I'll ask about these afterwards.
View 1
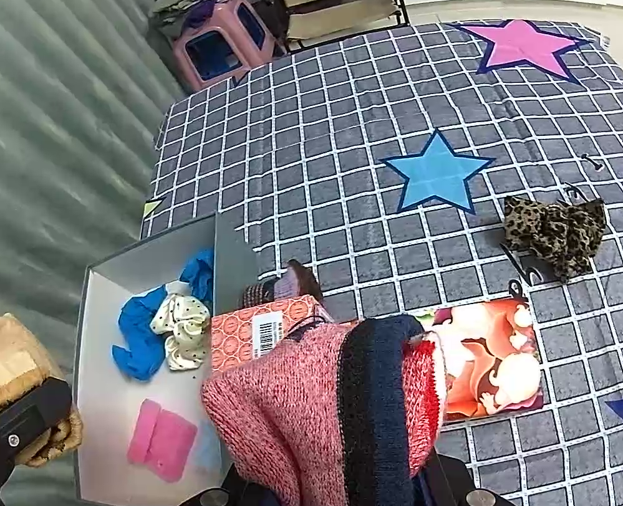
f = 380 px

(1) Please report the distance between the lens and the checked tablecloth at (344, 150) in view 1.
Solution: 49 cm
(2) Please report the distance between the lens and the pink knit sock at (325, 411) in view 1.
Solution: 8 cm
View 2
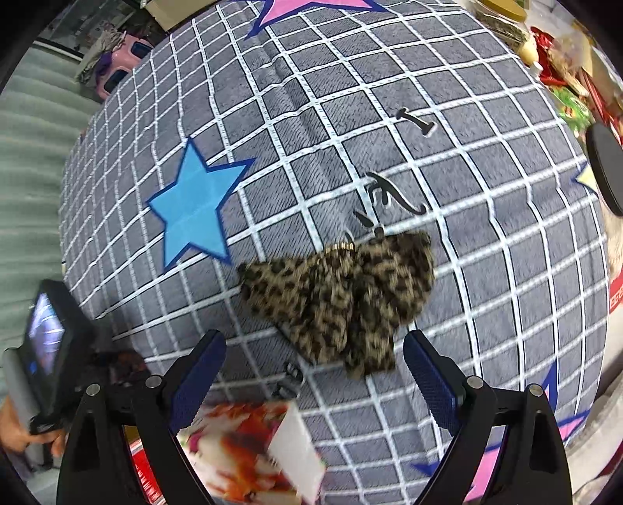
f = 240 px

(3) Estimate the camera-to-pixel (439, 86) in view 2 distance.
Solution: 13 cm
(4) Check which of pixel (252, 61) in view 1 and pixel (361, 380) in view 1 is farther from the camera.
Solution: Pixel (252, 61) in view 1
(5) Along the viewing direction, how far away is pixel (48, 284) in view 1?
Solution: 81 cm
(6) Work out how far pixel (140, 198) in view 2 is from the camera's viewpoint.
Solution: 21 cm
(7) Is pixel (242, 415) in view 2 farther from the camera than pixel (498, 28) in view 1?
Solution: Nope
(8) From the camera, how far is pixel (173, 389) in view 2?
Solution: 6 cm
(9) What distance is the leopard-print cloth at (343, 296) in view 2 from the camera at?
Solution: 12 cm
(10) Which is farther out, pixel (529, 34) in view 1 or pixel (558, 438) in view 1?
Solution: Pixel (529, 34) in view 1
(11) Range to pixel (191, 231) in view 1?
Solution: 40 cm
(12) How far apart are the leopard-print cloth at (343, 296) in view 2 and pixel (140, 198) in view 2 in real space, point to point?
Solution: 24 cm
